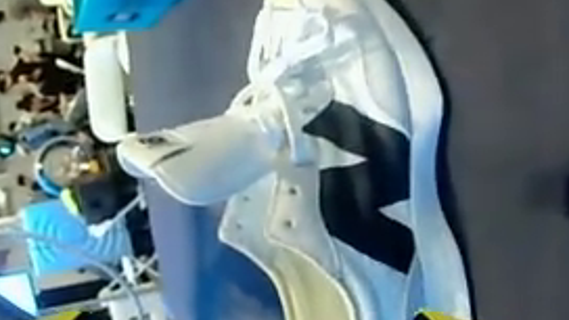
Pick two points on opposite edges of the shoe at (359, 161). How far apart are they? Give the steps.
Real span ~ 14.9 cm
Edges: (230, 244), (442, 109)
Span in the image = sqrt((442 - 230)**2 + (244 - 109)**2) = 251 px
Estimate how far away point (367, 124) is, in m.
0.236
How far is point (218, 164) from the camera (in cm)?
20.9
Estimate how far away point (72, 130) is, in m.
3.172
